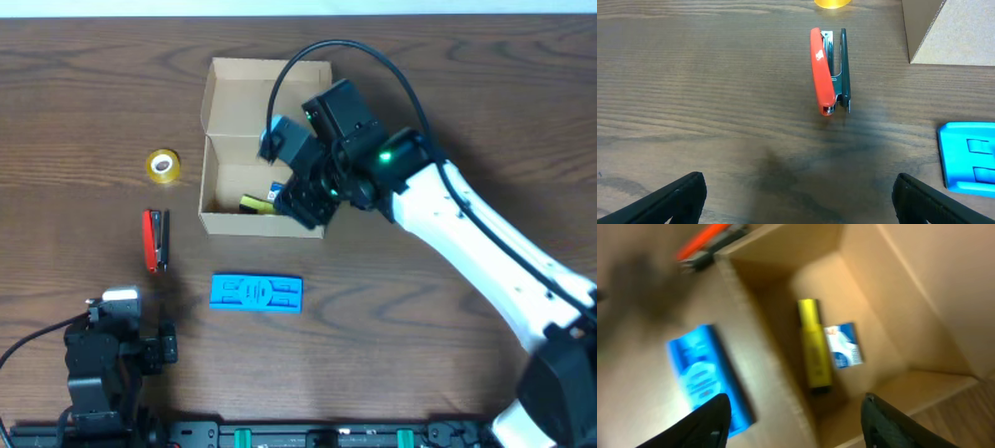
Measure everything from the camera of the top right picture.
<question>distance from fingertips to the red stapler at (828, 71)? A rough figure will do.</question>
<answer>123 mm</answer>
